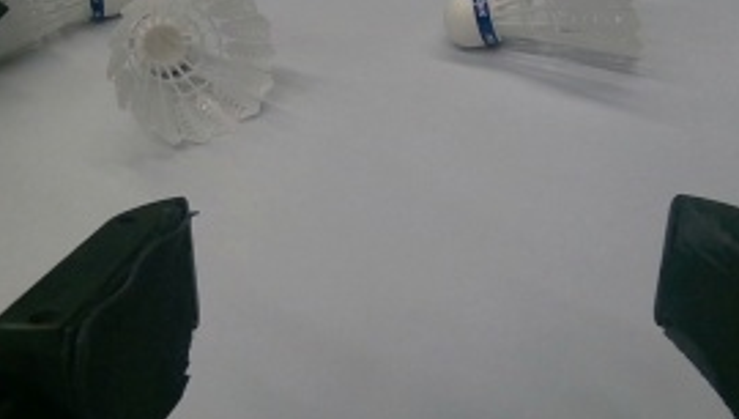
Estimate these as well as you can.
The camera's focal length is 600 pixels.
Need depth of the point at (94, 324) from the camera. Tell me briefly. 6.5 centimetres.
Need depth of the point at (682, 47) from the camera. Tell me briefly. 24.6 centimetres.
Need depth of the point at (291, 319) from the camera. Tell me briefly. 17.5 centimetres.
